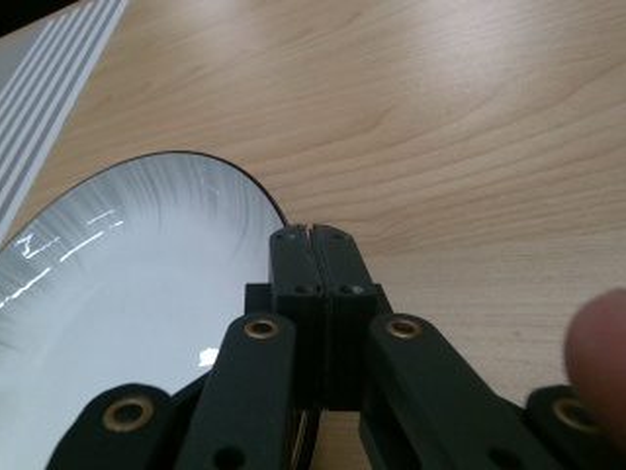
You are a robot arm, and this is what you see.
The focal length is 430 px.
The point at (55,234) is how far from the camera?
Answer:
about 197 millimeters
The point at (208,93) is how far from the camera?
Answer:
about 287 millimeters
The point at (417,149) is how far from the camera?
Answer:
about 199 millimeters
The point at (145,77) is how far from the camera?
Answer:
about 333 millimeters
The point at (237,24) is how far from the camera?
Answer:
about 324 millimeters
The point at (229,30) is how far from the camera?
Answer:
about 325 millimeters
